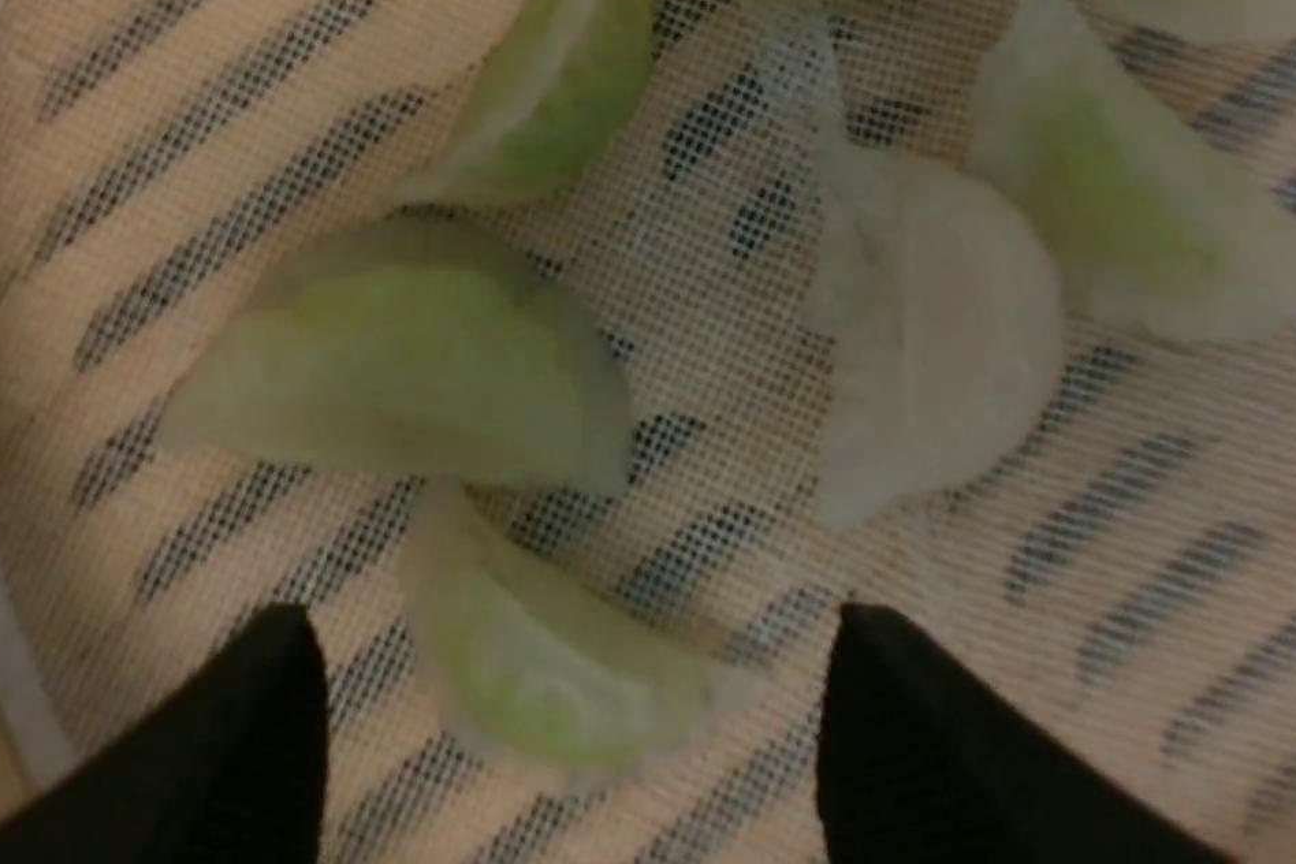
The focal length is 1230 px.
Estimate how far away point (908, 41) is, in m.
0.144
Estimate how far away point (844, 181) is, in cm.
14.4
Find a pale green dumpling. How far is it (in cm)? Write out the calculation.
Location: (1194, 264)
Endpoints: (980, 72), (1280, 331)
Span in the image = √((1280 − 980)² + (331 − 72)²) = 396 px
Actual span ≈ 4.7 cm
Distance from the camera = focal length × actual span ÷ span in the image = 1230 × 4.7 ÷ 396 = 14.6 cm
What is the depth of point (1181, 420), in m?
0.145
